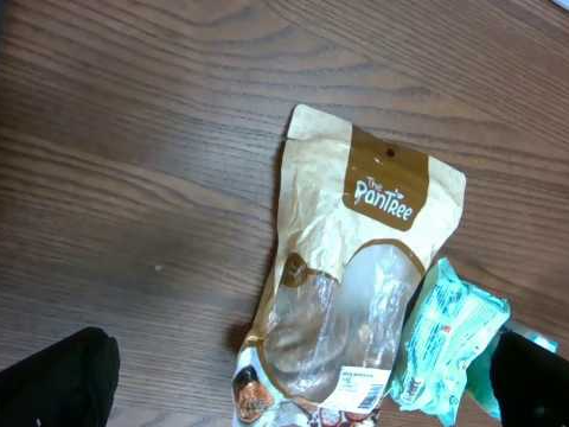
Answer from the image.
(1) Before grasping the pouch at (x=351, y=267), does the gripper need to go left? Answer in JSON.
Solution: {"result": false}
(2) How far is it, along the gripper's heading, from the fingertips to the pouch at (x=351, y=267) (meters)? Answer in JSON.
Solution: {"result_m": 0.152}
